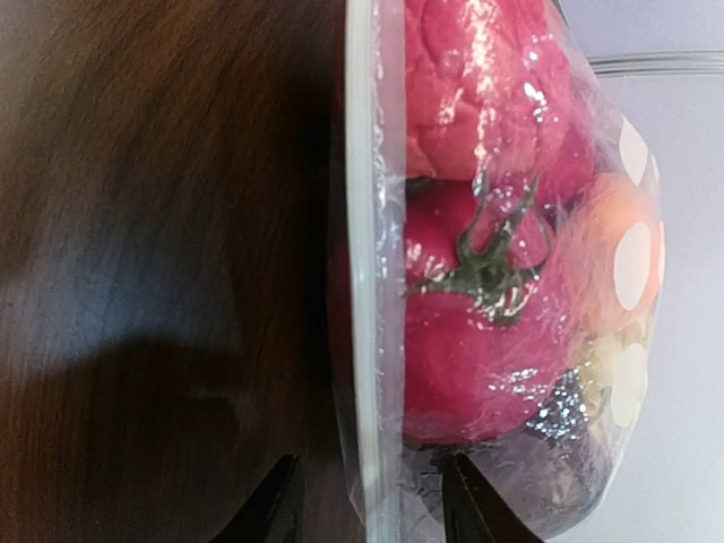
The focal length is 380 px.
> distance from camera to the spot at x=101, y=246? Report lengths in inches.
About 2.9 in.
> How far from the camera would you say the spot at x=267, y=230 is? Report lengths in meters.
About 0.111 m.
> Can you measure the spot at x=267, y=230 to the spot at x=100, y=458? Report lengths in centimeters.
About 8.1 cm.
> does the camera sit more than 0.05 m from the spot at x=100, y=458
Yes.
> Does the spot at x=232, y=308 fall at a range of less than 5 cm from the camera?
No.
